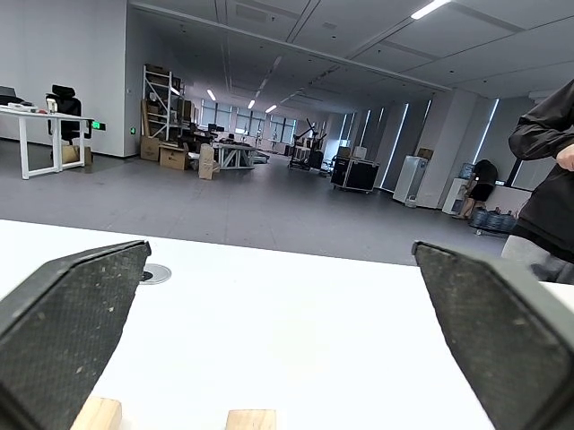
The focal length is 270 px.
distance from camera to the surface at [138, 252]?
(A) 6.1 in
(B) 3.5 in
B
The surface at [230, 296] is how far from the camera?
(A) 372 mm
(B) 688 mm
A
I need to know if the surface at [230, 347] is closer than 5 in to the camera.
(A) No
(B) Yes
A
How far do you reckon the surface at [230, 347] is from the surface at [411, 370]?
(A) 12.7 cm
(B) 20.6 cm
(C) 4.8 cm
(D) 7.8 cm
B
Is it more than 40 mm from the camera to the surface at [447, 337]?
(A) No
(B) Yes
B
